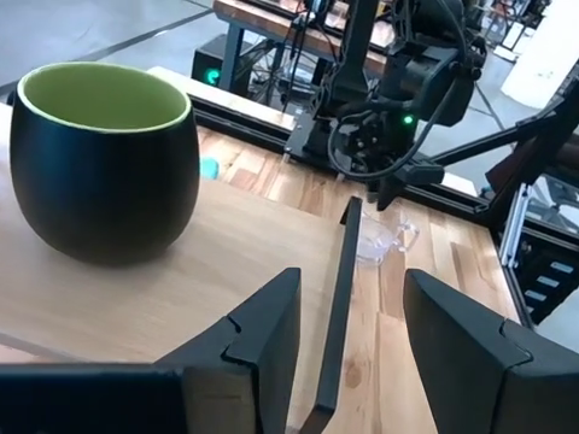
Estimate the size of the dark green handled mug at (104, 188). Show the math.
Actual size ≈ 12.5 cm
Opposite edges: (104, 64), (104, 264)
Apparent size = 264 − 64 = 200 px
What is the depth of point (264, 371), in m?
0.062
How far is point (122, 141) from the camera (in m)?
0.195
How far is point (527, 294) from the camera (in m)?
0.829
